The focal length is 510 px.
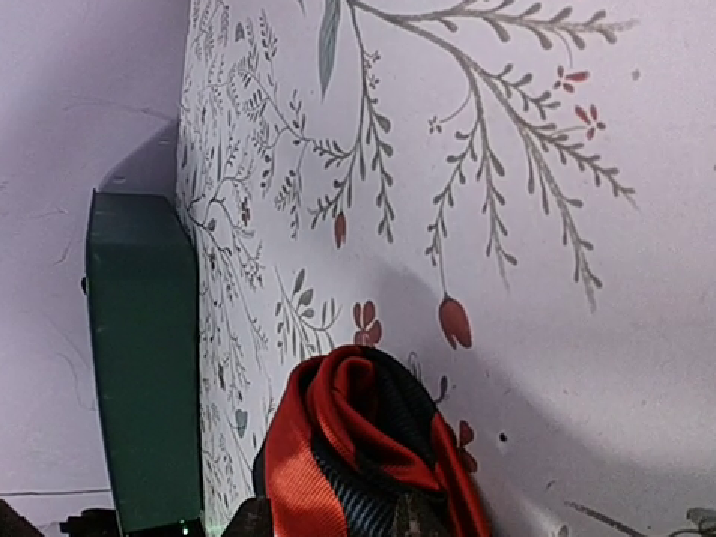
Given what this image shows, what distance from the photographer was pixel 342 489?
0.096m

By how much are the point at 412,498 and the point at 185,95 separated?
41.4 cm

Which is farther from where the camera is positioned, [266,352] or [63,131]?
[63,131]

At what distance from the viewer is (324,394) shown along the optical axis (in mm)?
104

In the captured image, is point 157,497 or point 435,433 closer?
point 435,433

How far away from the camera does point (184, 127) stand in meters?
0.424

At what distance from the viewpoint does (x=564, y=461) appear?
0.252 feet

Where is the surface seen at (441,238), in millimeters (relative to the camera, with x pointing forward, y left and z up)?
(106, -17, 6)

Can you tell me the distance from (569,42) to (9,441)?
78.0 cm

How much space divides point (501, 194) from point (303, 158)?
9.8 cm

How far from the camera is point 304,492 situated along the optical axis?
0.333ft

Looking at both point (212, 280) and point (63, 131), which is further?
point (63, 131)

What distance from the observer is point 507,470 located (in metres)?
0.089

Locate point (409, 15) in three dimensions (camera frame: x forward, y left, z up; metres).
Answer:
(0.110, -0.013, 0.059)

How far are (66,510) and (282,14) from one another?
2.654 feet

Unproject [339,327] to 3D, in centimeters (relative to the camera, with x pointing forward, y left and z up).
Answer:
(15.3, 0.6, -1.7)

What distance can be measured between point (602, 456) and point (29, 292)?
616 millimetres

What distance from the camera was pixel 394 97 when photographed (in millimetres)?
119

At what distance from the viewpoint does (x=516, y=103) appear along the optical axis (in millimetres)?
83

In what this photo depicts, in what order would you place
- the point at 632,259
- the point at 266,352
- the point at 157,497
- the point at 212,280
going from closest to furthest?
the point at 632,259, the point at 266,352, the point at 212,280, the point at 157,497

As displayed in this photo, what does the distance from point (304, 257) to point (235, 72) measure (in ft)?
0.452

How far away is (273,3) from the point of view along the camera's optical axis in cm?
19.8

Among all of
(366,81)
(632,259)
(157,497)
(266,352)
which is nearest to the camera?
(632,259)
